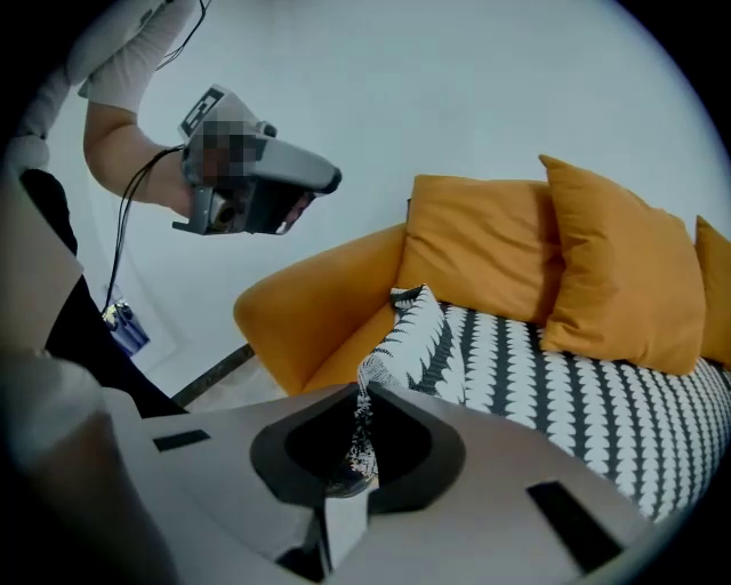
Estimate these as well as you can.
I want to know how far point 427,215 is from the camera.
About 0.458m from the camera.
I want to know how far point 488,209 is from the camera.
About 0.357m from the camera.
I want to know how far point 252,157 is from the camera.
About 0.114m from the camera.
